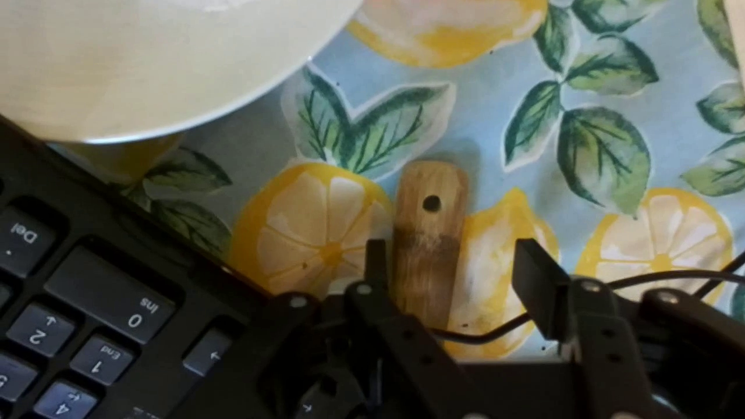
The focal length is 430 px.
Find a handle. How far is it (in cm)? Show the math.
Position in the image: (433, 185)
Edge pixels: (393, 238), (459, 247)
Apparent span = sqrt((459 - 393)**2 + (247 - 238)**2) = 67 px
True span ~ 2.6 cm
Depth = focal length * true span / apparent span = 430 * 2.6 / 67 = 16.7 cm
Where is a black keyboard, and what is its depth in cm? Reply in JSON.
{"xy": [125, 309], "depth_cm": 12.6}
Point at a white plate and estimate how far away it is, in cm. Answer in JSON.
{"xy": [125, 70], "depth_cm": 12.9}
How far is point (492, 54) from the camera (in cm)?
15.5
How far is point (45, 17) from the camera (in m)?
0.13
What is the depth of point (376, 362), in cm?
10.1
